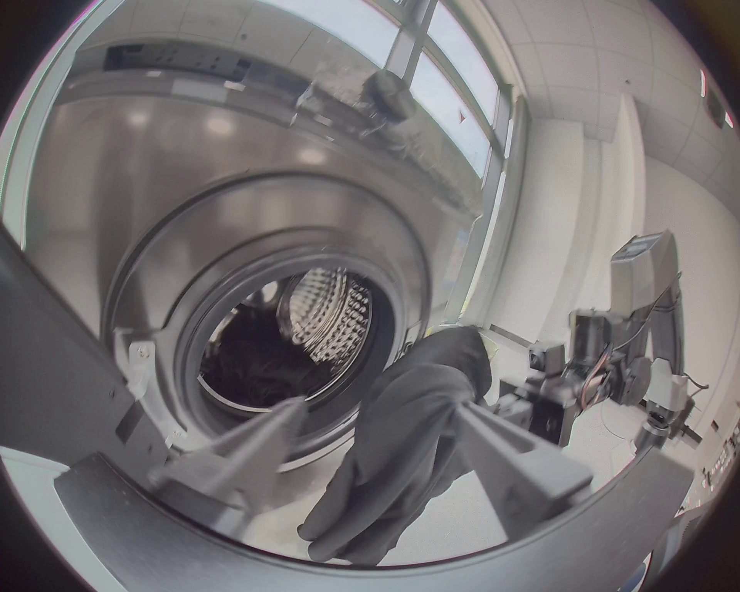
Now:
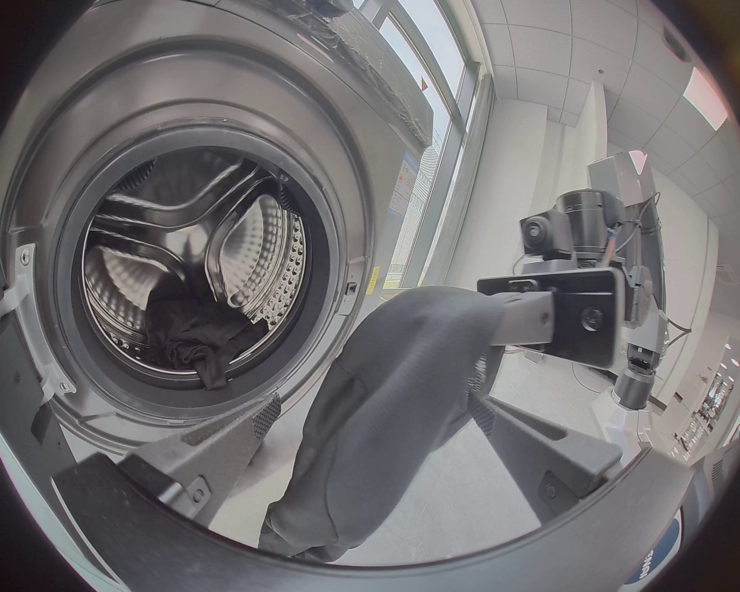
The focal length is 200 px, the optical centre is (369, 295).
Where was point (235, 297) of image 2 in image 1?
[298, 334]
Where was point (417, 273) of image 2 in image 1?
[459, 305]
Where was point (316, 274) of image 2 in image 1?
[379, 336]
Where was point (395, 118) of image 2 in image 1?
[451, 204]
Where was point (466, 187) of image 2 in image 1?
[509, 214]
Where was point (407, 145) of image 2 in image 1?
[461, 223]
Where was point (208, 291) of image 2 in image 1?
[277, 331]
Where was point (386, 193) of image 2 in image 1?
[441, 268]
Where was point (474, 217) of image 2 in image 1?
[517, 244]
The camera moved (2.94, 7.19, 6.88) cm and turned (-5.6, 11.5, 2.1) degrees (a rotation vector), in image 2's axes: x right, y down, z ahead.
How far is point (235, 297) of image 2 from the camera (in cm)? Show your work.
Same point in image 1: (298, 334)
Lens distortion: too large to triangulate
Depth: about 44.9 cm
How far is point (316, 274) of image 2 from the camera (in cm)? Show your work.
Same point in image 1: (379, 336)
Lens distortion: small
Without the rotation = (379, 336) rotated by (5.6, -11.5, -2.1) degrees = (340, 317)
Parallax in y = 317 - 274 = 43 px
Pixels from centre = 317 - 295 = 22 px
Depth = (focal length * move down - pixels from centre * move ahead) / parallax = (200 * 7.19 - 22 * 6.88) / 43 = (1438 - 151.36) / 43 = 1286.64 / 43 = 29.9 cm
